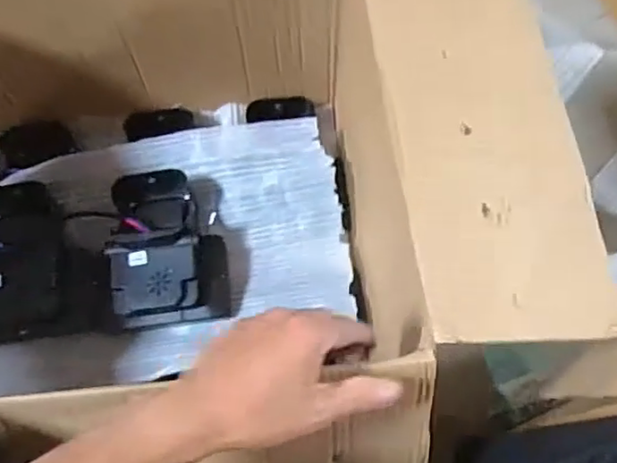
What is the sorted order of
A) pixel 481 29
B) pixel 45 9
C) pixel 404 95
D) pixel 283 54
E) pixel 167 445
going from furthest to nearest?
pixel 283 54 > pixel 45 9 > pixel 481 29 > pixel 404 95 > pixel 167 445

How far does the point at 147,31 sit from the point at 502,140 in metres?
0.48

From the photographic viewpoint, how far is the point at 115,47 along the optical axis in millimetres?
803

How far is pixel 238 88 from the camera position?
0.89 meters

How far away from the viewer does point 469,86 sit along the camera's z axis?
1.781 feet

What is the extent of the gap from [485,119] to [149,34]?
467mm

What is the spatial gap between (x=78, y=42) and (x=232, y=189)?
0.869 ft

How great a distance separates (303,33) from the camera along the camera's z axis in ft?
2.58

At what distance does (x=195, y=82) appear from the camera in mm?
894

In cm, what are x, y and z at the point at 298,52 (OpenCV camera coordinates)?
(-1.3, -23.3, 81.7)

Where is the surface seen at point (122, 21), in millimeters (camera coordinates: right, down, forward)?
(-231, -261, 780)

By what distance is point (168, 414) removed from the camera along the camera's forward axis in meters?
0.35

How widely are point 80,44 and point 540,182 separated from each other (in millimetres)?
581

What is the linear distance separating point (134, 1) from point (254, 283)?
0.37 m

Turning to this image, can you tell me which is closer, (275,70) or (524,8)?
(524,8)

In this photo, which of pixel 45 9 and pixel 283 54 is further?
pixel 283 54

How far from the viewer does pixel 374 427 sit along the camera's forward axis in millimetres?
466

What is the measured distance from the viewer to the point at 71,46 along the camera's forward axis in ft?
2.62

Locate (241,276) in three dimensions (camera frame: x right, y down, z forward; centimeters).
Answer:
(-8.4, 5.7, 79.3)

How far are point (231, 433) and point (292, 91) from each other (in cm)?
60.4

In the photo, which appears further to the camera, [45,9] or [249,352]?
[45,9]

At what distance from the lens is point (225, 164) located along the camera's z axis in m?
0.83

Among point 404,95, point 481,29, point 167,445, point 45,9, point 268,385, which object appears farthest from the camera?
point 45,9
